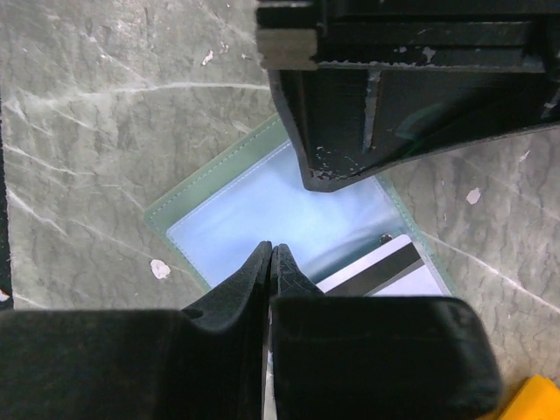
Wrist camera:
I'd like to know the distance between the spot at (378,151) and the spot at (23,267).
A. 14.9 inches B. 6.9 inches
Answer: B
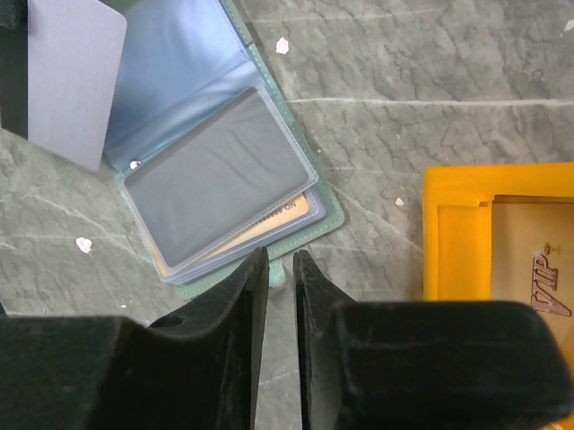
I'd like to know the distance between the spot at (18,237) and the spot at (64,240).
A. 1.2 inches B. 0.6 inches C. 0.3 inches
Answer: A
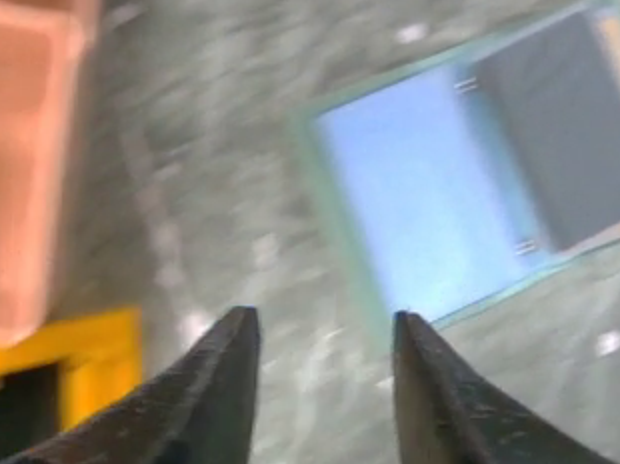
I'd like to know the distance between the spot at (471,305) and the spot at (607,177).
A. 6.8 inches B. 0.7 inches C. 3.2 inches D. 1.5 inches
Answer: C
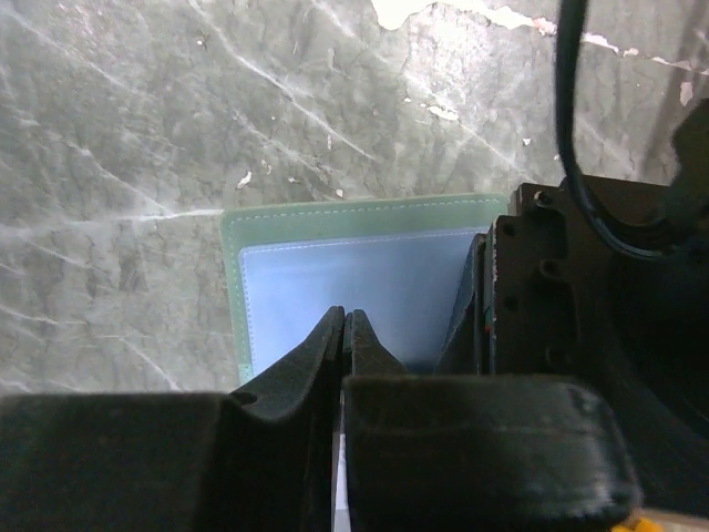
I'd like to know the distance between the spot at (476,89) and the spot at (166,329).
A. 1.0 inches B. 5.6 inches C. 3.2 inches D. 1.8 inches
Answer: B
